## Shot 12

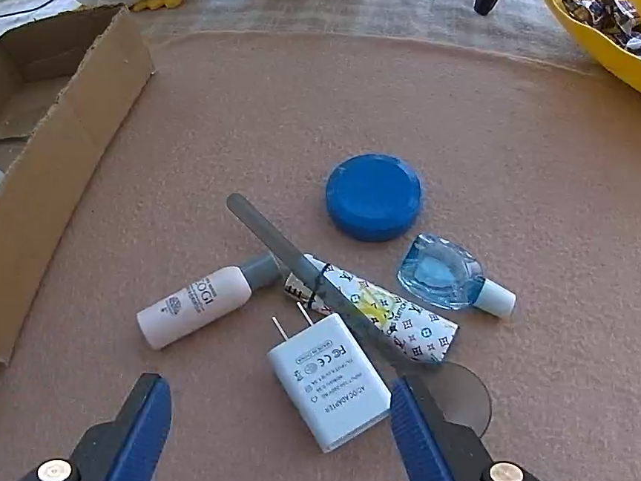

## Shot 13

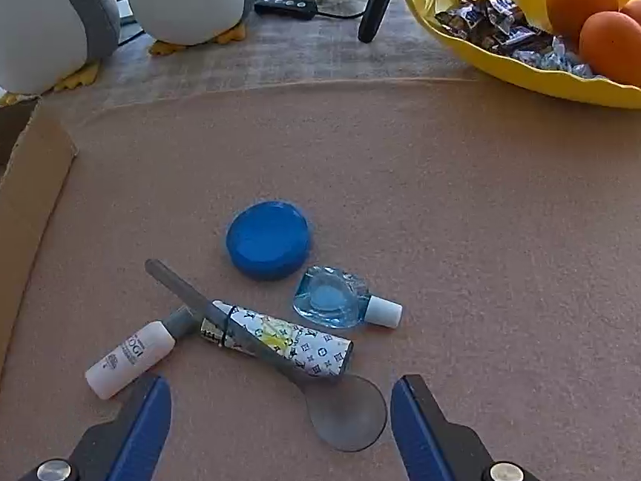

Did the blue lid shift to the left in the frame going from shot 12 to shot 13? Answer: yes
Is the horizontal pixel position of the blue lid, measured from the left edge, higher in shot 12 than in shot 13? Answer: yes
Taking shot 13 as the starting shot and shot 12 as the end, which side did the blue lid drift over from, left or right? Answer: left
